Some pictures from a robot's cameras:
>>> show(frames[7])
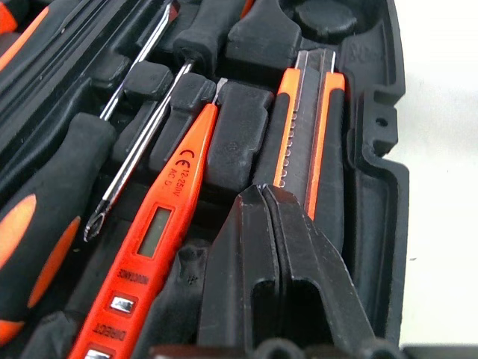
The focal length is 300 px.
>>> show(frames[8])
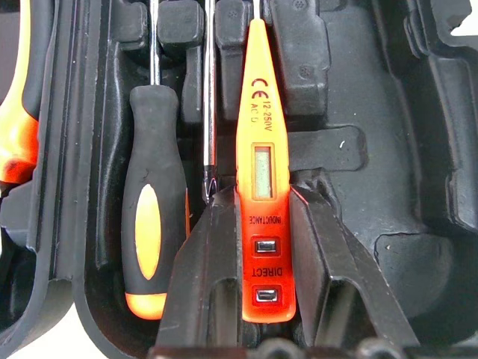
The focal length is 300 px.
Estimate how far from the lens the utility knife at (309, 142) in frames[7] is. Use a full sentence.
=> In camera coordinates, the utility knife at (309, 142) in frames[7] has a depth of 11.1 centimetres.
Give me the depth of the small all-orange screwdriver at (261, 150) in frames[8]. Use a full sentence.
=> The small all-orange screwdriver at (261, 150) in frames[8] appears at a camera distance of 9.4 centimetres.
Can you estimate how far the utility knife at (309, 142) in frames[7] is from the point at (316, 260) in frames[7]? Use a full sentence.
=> The segment joining the point at (316, 260) in frames[7] and the utility knife at (309, 142) in frames[7] has a length of 6.0 centimetres.
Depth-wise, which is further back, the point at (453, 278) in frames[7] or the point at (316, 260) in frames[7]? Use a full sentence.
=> Depth comparison of the point at (453, 278) in frames[7] and the point at (316, 260) in frames[7]: the farther is the point at (453, 278) in frames[7].
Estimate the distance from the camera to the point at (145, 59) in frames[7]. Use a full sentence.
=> The camera sees the point at (145, 59) in frames[7] at a depth of 13.4 centimetres.
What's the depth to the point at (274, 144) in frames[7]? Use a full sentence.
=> The point at (274, 144) in frames[7] sits 11.0 centimetres from the camera.
